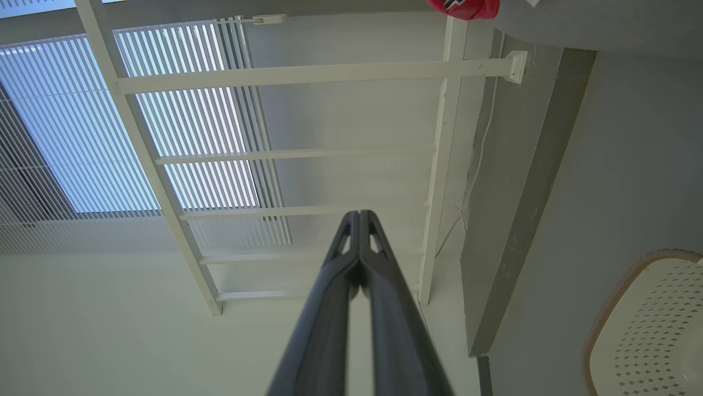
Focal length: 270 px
Question: Tell me the distance between the camera and the spot at (94, 138).
Answer: 94.9 centimeters

Question: Tell me the distance between the camera and the spot at (302, 296).
Answer: 109.2 centimeters

Question: Tell me the distance between the camera and the spot at (542, 349).
Answer: 67.0 centimeters

Question: Tell me the distance between the camera and the spot at (595, 205).
Answer: 50.4 centimeters

Question: Tell me the distance between the camera and the spot at (76, 341).
Answer: 105.6 centimeters

